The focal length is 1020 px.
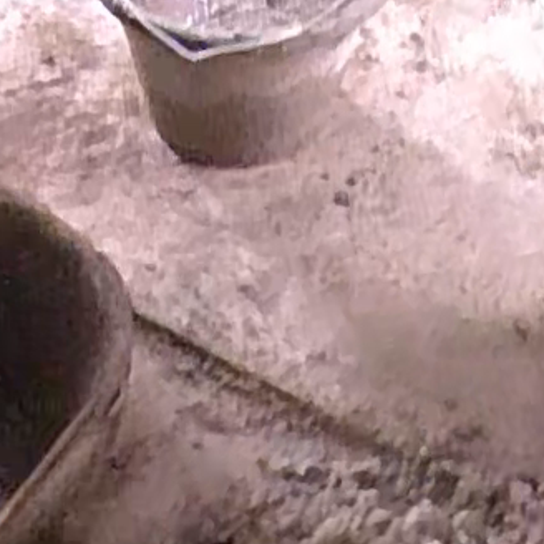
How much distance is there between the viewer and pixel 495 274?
76.0cm

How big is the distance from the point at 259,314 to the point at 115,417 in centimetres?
23.7

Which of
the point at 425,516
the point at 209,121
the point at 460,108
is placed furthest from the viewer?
the point at 460,108

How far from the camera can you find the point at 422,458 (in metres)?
0.661

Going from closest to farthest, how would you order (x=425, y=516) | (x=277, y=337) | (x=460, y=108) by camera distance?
(x=425, y=516) → (x=277, y=337) → (x=460, y=108)

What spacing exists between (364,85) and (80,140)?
26.3 cm

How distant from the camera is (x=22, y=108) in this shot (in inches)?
33.82

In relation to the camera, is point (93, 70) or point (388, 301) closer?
point (388, 301)

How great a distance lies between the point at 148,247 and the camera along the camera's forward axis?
768mm

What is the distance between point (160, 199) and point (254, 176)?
81mm

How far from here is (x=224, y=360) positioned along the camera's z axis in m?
0.708

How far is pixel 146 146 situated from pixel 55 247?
29.5cm

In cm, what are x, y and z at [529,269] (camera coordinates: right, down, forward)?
(19.2, -0.2, 76.4)

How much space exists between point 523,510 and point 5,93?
541mm

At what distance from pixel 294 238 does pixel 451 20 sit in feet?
1.111

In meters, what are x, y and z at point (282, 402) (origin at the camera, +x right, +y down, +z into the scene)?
(0.007, 0.086, 0.693)

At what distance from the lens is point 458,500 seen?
0.637m

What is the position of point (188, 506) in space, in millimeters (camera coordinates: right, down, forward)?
(-50, 139, 624)

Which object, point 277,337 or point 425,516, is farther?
point 277,337

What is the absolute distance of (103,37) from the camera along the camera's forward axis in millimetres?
942

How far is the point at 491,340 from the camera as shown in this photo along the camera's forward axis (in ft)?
2.369

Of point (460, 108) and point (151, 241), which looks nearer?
point (151, 241)

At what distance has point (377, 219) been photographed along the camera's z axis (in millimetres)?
794
